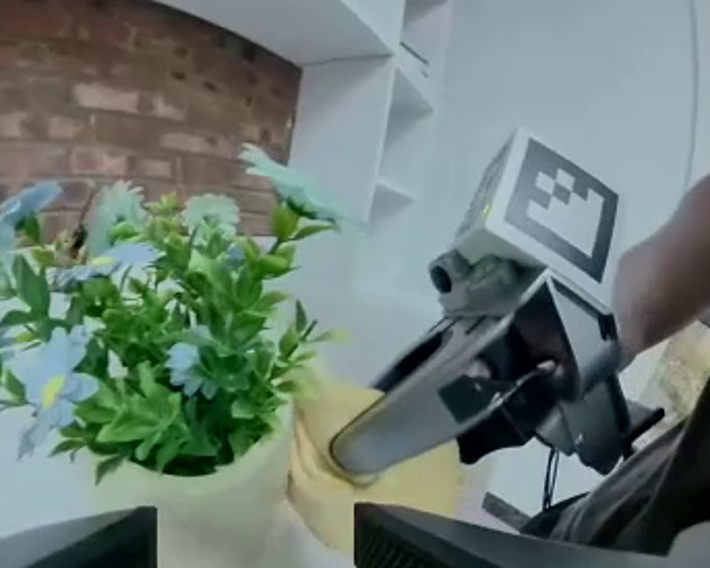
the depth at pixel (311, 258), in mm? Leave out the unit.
764
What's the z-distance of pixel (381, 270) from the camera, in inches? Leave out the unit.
37.6
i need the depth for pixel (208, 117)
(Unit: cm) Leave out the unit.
61.3
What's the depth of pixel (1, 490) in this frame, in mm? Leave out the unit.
81
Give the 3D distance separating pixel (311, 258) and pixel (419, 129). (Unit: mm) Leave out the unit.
465
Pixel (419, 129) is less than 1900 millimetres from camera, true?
yes
